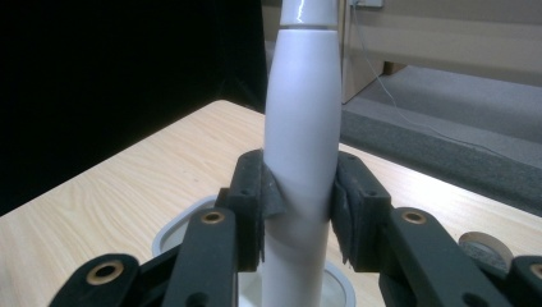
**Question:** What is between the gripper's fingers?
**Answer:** A tall, smooth white object

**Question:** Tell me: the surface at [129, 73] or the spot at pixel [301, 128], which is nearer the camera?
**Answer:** spot at pixel [301, 128]

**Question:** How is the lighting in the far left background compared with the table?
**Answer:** Much darker than the table

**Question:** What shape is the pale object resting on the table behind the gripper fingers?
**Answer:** It has a rounded outline with a raised-looking rim.

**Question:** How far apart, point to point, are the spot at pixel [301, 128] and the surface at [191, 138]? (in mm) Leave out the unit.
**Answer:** 469

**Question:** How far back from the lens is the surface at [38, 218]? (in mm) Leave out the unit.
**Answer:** 404

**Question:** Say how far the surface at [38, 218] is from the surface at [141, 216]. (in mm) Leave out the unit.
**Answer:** 159

